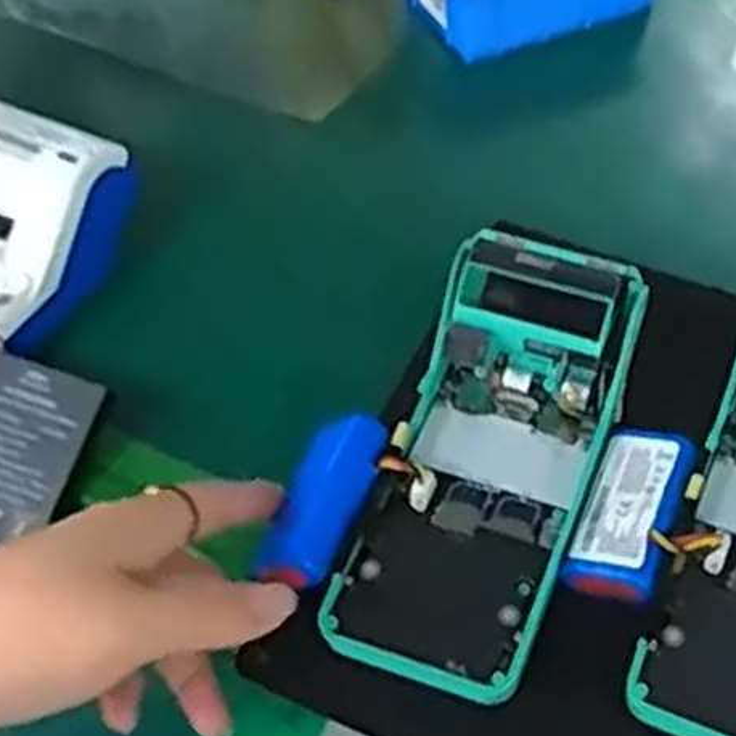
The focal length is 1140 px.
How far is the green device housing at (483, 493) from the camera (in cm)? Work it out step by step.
Edges: (567, 250), (404, 680)
True span ≈ 17.0 cm
Apparent span = sqrt((567 - 404)^2 + (680 - 250)^2) = 460 px
Depth = focal length * true span / apparent span = 1140 * 17.0 / 460 = 42.1 cm
